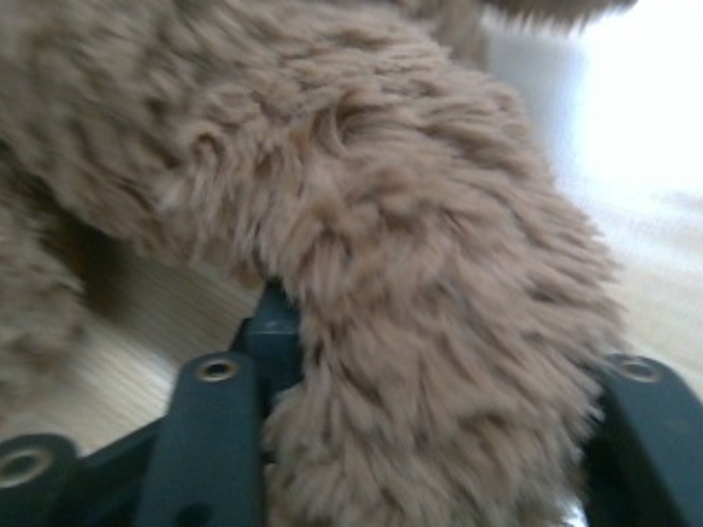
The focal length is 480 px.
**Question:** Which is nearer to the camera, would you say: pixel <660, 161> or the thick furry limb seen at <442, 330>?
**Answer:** The thick furry limb seen at <442, 330>.

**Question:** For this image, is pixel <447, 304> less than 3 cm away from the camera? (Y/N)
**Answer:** N.

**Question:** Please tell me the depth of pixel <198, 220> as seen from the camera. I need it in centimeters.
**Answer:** 8.9 cm.

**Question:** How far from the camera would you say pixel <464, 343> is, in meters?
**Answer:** 0.072 m.

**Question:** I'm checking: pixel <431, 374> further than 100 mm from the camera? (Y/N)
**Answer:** N.

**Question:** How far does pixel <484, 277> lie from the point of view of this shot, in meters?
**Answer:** 0.076 m.

